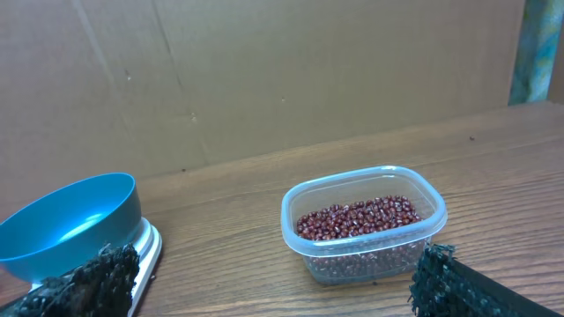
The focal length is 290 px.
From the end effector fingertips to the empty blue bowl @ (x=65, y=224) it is 44 cm.
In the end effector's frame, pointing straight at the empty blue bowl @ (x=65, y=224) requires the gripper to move down.
